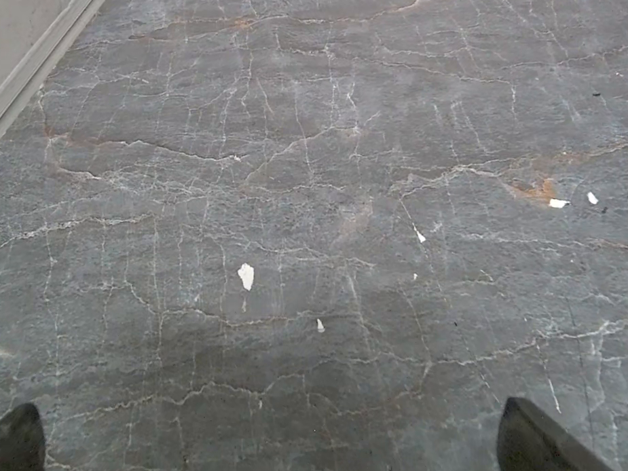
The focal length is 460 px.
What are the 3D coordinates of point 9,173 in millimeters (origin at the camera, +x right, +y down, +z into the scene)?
(-149, -28, 207)

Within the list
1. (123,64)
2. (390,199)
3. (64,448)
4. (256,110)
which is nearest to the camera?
(64,448)

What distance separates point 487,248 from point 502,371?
0.04 m

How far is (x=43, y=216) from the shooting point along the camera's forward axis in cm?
19.5

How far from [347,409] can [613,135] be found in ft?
0.54

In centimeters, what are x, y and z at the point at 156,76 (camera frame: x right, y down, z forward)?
(-8.8, -8.3, 23.8)

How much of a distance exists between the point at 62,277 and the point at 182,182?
0.202 feet

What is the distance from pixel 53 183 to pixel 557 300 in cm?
21.6

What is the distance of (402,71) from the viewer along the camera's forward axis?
0.773 ft

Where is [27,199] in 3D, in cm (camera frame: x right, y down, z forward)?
(-13.3, -1.6, 19.9)

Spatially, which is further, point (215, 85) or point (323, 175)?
point (215, 85)

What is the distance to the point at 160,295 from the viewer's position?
0.18 meters

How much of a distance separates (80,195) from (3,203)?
0.04 metres

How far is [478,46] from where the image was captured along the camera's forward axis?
9.61 inches

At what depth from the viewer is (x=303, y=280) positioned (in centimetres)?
18.0

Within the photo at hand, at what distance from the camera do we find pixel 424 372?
0.538 ft

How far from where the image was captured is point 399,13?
259 millimetres

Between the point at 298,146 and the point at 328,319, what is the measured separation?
0.08 m

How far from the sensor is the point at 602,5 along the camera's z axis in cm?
25.9

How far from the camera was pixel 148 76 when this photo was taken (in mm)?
238

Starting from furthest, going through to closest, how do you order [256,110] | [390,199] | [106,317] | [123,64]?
[123,64], [256,110], [390,199], [106,317]

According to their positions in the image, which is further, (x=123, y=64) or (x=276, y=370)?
(x=123, y=64)

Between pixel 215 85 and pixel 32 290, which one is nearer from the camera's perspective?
pixel 32 290
